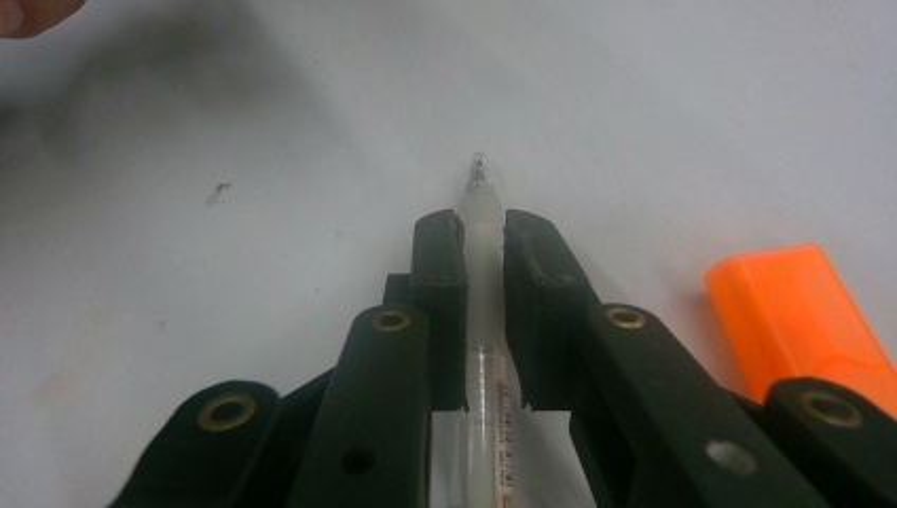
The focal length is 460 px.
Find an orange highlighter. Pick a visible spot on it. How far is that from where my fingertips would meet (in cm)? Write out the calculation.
Where the fingertips would meet: at (484, 280), depth ≈ 11.2 cm
Orange highlighter: at (798, 333), depth ≈ 8.9 cm
Ahead = object depth - fingertip depth = 8.9 - 11.2 = -2.3 cm
Right of the fingertips ≈ 5.9 cm
Down from the fingertips ≈ 0.9 cm
Straight-line distance = sqrt(ahead^2 + right^2 + down^2) = sqrt((-2.3)^2 + 5.9^2 + 0.9^2) = 6.4 cm
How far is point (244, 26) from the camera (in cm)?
16.1
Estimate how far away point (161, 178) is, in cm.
12.9
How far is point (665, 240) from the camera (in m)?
0.12
